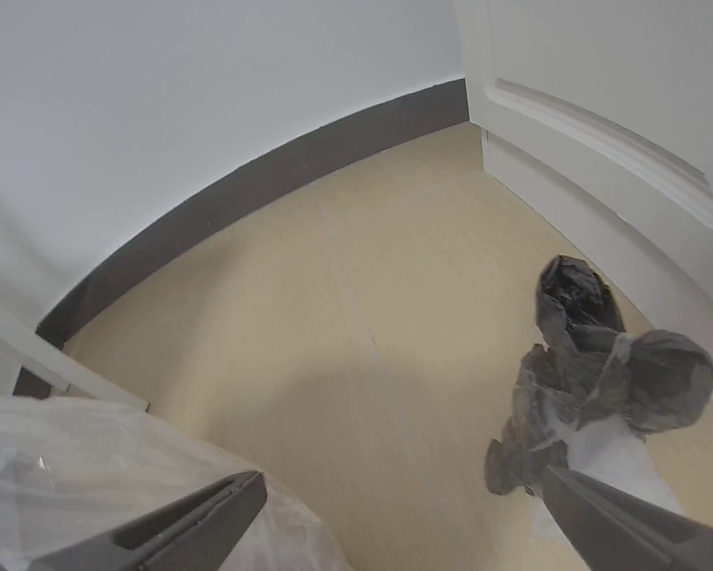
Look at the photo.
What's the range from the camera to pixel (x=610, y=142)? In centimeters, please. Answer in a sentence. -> The distance between the lens and pixel (x=610, y=142) is 18.3cm.
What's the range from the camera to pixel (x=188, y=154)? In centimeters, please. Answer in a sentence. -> The distance between the lens and pixel (x=188, y=154) is 51.5cm.
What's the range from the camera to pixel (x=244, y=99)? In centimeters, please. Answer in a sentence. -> The distance between the lens and pixel (x=244, y=99) is 48.3cm.
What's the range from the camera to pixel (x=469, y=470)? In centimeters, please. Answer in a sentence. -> The distance between the lens and pixel (x=469, y=470) is 20.2cm.
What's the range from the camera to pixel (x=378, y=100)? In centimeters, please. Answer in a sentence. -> The distance between the lens and pixel (x=378, y=100) is 54.0cm.
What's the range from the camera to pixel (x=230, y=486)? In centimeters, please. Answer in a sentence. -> The distance between the lens and pixel (x=230, y=486) is 7.0cm.
